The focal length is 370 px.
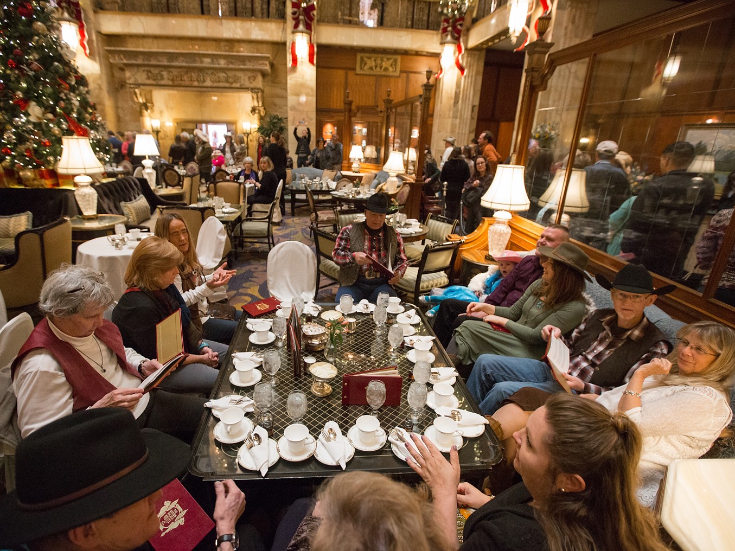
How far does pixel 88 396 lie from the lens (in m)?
1.61

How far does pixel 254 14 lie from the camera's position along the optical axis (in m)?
11.5

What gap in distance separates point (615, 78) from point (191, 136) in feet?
42.2

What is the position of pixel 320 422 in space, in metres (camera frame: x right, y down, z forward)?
(-0.22, 0.66, 1.66)

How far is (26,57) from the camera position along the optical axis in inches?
207

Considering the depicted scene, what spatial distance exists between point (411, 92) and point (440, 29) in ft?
7.13

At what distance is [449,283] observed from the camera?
14.9 ft

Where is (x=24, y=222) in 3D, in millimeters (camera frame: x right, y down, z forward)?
(-4570, -710, 4719)

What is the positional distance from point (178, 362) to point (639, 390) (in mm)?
2345

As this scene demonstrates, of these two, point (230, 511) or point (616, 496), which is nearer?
point (616, 496)

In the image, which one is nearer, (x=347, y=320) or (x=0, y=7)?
(x=347, y=320)

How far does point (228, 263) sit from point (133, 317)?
3.95m

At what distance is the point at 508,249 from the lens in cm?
492

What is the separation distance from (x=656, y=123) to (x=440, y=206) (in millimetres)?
5569

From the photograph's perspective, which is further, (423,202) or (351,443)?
(423,202)

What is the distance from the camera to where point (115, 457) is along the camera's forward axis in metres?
0.86

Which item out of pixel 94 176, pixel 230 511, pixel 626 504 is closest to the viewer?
pixel 626 504

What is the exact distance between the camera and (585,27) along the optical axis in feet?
16.2

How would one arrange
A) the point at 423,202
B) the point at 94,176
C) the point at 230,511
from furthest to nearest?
the point at 423,202 → the point at 94,176 → the point at 230,511

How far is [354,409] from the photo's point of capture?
69.7 inches

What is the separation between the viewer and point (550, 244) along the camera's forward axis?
3.20 metres

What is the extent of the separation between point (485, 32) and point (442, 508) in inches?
425

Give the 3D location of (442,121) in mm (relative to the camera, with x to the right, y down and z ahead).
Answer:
(2277, -4743, 11470)
